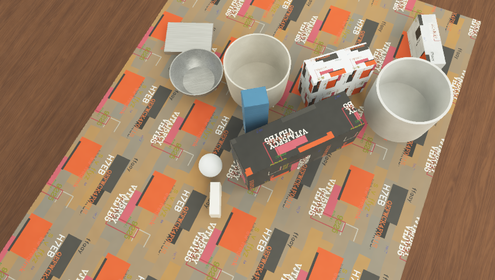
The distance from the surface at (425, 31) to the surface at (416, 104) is 0.14m.
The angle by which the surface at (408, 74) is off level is 89°.
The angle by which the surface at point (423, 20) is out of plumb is 90°.
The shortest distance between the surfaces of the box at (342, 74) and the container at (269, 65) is 0.02m.
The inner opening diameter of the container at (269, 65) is 0.11m.
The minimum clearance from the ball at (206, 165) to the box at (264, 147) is 0.02m.
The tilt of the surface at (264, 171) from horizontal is 89°.
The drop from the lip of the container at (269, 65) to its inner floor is 0.08m.
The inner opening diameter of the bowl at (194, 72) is 0.10m.
